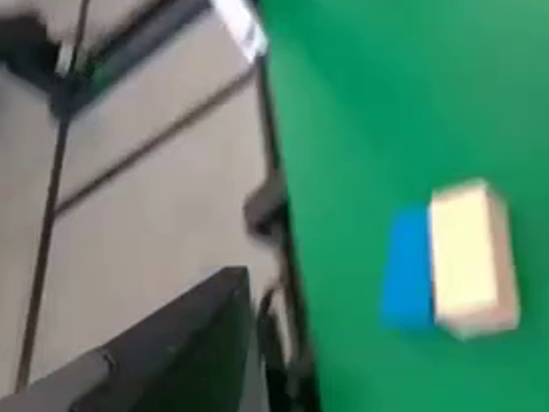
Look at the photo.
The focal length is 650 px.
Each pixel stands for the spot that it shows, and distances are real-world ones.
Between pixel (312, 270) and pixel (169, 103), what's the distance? It comes to 1909 mm.
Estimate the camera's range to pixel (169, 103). 2221 mm, roughly.
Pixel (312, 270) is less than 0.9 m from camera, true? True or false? True
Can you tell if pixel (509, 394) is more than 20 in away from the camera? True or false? False
